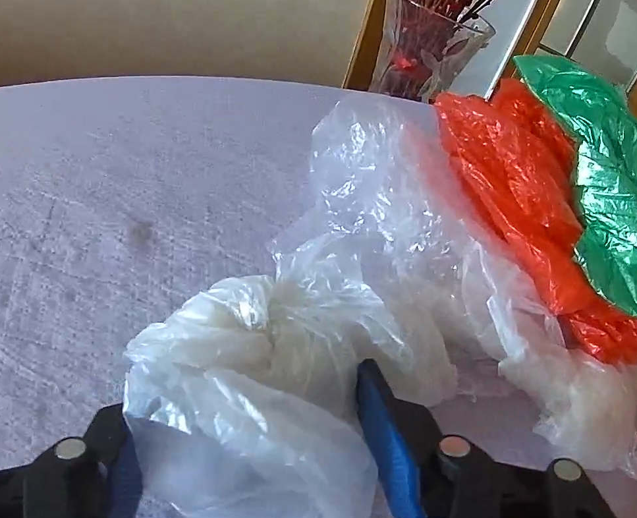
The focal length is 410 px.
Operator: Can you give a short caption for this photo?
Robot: A gripper reaches around crumpled plastic bags on a table with a pale purple surface.
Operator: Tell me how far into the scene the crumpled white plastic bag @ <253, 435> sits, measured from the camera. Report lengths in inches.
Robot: 3.2
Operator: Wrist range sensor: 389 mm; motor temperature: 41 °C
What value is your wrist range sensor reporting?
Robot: 389 mm
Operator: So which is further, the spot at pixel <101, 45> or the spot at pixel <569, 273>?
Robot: spot at pixel <101, 45>
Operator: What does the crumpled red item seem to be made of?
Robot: Thin plastic
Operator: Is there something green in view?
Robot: Yes, there is a shiny green piece of crumpled plastic on the right.
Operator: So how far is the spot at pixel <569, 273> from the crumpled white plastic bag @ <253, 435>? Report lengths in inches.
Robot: 4.6
